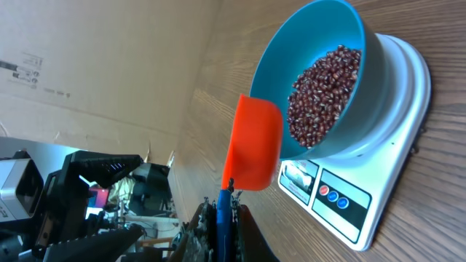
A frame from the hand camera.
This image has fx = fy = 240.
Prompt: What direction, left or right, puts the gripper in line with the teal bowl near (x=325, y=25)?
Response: Pretty sure it's right.

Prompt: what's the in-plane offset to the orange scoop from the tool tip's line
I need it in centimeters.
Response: Translate 1.3 cm to the right and 0.0 cm up.

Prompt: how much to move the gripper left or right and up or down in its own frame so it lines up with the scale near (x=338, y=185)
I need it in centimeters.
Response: The alignment correction needed for the scale near (x=338, y=185) in the gripper's frame is 11.9 cm to the right and 9.3 cm down.

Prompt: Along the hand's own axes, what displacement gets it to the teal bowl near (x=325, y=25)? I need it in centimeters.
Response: The hand-frame displacement from the fingertips to the teal bowl near (x=325, y=25) is 10.3 cm to the right, 6.8 cm up and 21.3 cm forward.

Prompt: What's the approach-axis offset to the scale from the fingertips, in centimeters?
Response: 14.1 cm more.

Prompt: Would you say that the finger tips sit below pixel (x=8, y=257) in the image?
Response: No.

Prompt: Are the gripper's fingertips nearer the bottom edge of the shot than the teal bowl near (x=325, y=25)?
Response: Yes.

